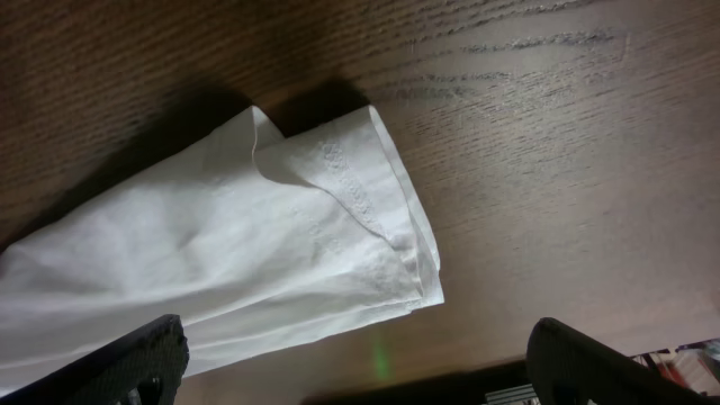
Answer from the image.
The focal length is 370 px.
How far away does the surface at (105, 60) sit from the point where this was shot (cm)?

11 cm.

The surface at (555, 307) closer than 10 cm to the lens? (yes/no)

No.

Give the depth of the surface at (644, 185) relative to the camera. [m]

0.18 m.

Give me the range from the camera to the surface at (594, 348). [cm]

7 cm.

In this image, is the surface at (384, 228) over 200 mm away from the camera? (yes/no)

No.

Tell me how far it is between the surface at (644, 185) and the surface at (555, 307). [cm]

13 cm.

